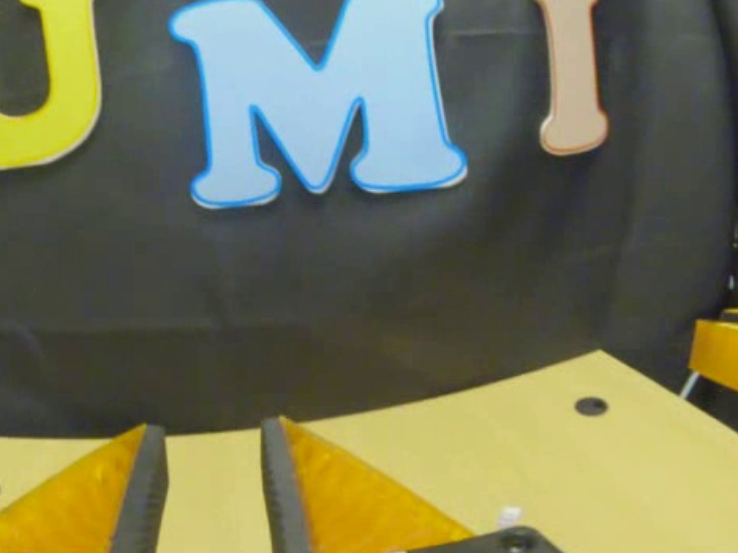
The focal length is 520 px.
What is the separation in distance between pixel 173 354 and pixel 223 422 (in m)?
0.15

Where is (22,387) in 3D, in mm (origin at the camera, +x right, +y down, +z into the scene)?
(-481, 207, 586)

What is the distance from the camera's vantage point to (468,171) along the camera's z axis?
671 millimetres

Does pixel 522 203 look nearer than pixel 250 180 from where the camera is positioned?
No

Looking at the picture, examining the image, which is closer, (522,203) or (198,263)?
(198,263)

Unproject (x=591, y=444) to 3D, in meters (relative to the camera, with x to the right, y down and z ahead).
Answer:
(0.342, 0.278, 0.642)

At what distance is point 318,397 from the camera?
72.5 cm

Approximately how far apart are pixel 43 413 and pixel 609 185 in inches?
39.04

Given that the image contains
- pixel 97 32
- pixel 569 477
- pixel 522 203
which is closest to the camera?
pixel 97 32

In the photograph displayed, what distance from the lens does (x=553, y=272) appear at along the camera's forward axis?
793 mm

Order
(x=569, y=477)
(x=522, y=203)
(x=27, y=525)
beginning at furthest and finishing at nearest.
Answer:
(x=522, y=203)
(x=569, y=477)
(x=27, y=525)

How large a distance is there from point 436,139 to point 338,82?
0.506 ft

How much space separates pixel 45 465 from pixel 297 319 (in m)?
0.43

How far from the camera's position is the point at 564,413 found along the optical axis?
732 mm

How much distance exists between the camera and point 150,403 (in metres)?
0.65

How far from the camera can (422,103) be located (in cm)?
61.4

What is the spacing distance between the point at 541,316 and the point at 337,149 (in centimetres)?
47.1

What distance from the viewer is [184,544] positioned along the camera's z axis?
1.537 ft

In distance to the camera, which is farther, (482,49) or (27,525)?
(482,49)

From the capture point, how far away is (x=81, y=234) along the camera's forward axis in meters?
0.55

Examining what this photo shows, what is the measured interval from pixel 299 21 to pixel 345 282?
15.21 inches

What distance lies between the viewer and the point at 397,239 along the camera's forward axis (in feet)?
2.22

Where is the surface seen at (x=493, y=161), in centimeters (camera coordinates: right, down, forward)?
(18.4, -17.3, 68.0)
